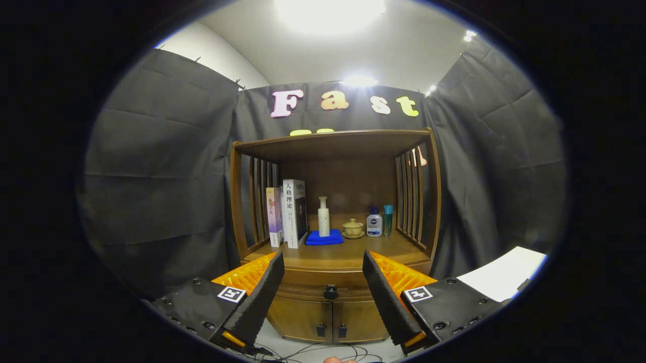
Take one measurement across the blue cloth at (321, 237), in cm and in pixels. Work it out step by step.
Physical span ≈ 12.4 cm
Opposite edges: (307, 238), (341, 236)
Span in the image = √((341 − 307)² + (238 − 236)²) = 34 px
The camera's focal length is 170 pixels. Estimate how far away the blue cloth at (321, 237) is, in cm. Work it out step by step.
Distance = focal length × physical span / span in the image = 170 × 12.4 / 34 = 62.0 cm
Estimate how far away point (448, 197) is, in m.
0.955
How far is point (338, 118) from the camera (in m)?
1.296
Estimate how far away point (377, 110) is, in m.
1.319
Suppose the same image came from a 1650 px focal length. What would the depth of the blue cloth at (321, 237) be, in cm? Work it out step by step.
Distance = focal length × physical span / span in the image = 1650 × 12.4 / 34 = 601.8 cm
